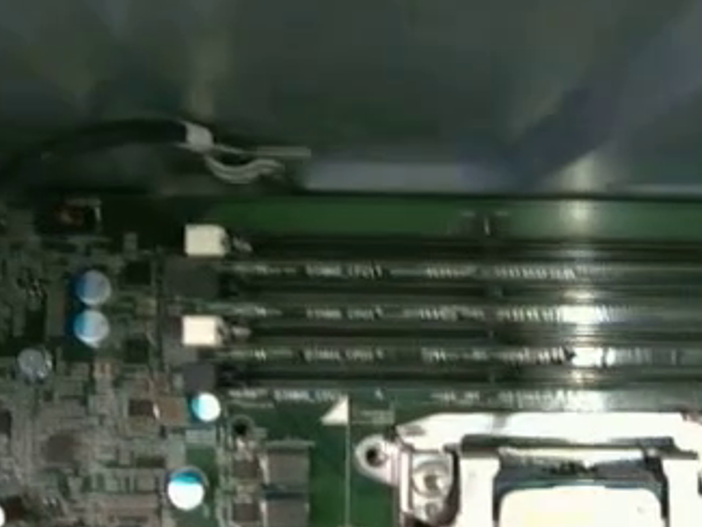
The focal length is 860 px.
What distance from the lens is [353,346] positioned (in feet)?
0.68

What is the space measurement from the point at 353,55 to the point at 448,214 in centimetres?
9.4

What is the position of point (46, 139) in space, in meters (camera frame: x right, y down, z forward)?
(-0.059, -0.024, 0.161)

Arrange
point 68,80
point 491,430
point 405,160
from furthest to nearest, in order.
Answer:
point 491,430 → point 405,160 → point 68,80

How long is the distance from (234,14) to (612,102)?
0.07 m

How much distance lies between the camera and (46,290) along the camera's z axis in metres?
0.20

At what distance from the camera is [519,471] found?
0.21 m

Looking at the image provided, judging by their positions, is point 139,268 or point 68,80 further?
point 139,268

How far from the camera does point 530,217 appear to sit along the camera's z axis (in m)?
0.22

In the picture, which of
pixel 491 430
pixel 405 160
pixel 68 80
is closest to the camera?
pixel 68 80

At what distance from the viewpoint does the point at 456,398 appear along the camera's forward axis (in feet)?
0.69

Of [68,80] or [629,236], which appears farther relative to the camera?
[629,236]

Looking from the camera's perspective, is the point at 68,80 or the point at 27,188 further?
the point at 27,188

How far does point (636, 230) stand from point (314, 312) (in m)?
0.08

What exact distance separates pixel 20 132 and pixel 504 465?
0.13m

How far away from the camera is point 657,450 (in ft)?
0.69

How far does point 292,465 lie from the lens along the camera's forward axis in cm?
19.8

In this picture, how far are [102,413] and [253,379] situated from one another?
37 millimetres

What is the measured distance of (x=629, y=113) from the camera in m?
0.15

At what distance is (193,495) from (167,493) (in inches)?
0.41

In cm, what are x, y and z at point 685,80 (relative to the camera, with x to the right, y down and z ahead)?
(5.0, -2.7, 13.2)

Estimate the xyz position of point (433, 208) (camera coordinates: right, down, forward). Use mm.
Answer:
(20, -14, 214)

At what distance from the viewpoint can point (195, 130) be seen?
163mm
